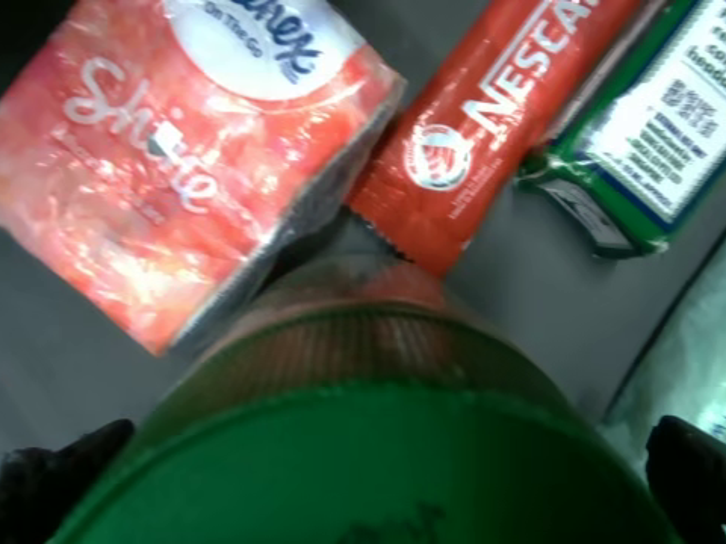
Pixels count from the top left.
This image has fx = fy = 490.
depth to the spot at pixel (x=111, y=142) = 0.091 m
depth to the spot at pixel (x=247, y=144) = 0.090 m
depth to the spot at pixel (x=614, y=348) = 0.126 m
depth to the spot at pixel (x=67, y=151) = 0.091 m
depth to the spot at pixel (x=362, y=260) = 0.113 m
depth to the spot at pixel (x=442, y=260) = 0.116 m
